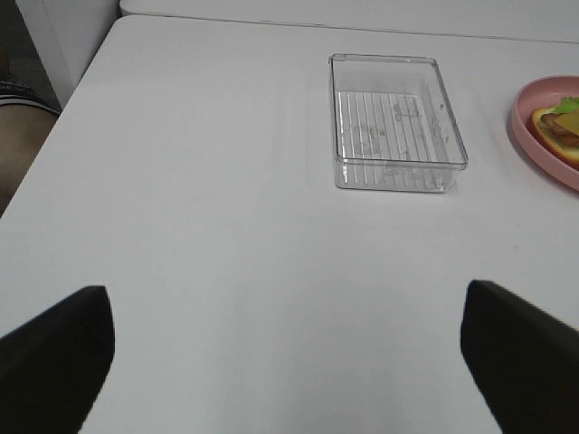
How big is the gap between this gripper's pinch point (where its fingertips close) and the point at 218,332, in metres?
0.27

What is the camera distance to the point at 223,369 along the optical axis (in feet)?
1.14

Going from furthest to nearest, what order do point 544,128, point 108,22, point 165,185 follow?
point 108,22 > point 544,128 > point 165,185

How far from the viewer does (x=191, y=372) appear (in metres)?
0.35

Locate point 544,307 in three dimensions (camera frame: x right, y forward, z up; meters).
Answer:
(0.227, 0.399, -0.098)

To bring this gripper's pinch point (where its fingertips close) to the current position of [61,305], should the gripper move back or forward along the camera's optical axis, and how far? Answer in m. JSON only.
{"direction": "back", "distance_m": 0.018}

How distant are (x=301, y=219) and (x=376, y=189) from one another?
0.09m

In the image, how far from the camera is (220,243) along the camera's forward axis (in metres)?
0.42

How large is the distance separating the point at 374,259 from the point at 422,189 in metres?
0.11

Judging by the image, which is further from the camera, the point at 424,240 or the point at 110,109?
the point at 110,109

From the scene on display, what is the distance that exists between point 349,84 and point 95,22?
0.36 meters

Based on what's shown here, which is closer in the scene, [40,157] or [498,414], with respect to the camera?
[498,414]

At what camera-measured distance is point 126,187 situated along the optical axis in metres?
0.46

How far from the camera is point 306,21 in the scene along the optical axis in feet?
2.29

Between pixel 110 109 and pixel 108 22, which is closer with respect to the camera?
pixel 110 109

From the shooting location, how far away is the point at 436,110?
20.79 inches

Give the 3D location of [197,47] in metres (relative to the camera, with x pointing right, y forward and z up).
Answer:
(-0.129, 0.641, 0.214)

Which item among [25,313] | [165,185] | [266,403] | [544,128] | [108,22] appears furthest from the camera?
[108,22]

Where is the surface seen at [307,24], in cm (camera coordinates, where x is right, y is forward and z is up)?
(3.0, 69.4, 26.7)

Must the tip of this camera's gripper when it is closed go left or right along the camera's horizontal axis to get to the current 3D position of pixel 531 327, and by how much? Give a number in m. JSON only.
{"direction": "right", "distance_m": 0.050}

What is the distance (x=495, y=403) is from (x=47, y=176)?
0.47m

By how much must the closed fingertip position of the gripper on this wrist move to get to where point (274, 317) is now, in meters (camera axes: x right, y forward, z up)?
(-0.011, 0.257, -0.070)

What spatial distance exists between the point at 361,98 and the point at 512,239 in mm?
254

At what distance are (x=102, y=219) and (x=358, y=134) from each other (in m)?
0.30

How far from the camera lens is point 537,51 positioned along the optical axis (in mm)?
674

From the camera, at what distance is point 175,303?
382mm

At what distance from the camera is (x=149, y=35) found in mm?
654
